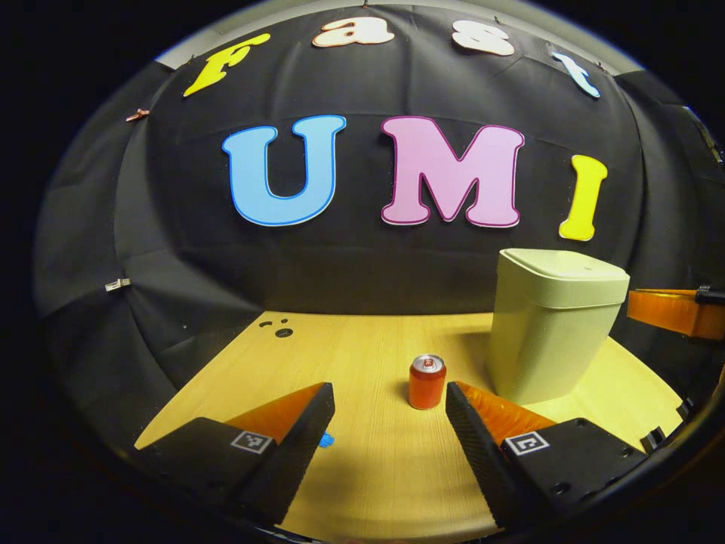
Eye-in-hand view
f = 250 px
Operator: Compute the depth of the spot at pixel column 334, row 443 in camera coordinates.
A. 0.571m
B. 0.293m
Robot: B
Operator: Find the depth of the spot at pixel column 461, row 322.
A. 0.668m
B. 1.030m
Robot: A
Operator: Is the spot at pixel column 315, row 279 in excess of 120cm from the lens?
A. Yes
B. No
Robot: B
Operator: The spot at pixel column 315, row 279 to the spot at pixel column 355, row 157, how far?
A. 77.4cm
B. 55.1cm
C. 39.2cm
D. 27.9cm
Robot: C
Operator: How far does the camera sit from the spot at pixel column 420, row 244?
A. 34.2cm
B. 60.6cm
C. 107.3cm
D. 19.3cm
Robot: B
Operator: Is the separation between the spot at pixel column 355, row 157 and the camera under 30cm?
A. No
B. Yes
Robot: A
